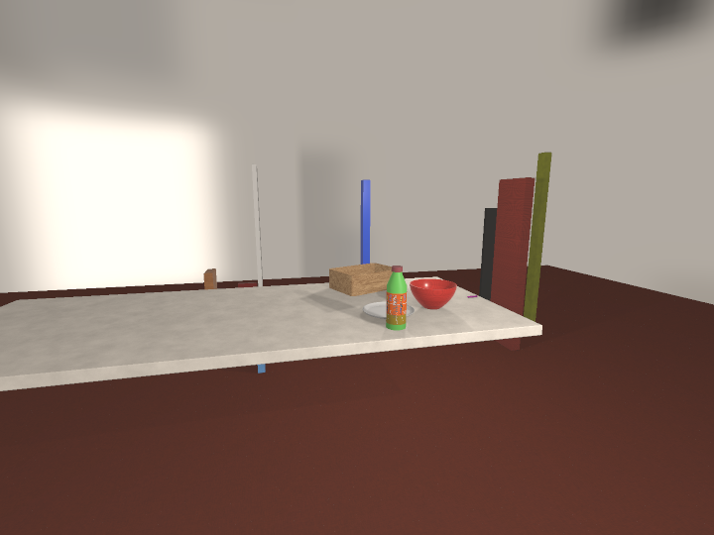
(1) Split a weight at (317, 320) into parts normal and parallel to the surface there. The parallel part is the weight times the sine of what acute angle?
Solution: 0 deg.
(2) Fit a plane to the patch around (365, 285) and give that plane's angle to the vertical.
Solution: 0 deg.
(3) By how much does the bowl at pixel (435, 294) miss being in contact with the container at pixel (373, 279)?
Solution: 17.8 centimeters.
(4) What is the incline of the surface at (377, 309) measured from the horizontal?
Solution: 3 deg.
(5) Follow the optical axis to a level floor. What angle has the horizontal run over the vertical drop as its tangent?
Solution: 79 deg.
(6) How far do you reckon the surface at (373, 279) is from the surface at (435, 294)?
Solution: 30.7 centimeters.
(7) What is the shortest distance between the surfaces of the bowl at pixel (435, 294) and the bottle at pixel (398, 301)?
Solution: 12.8 centimeters.
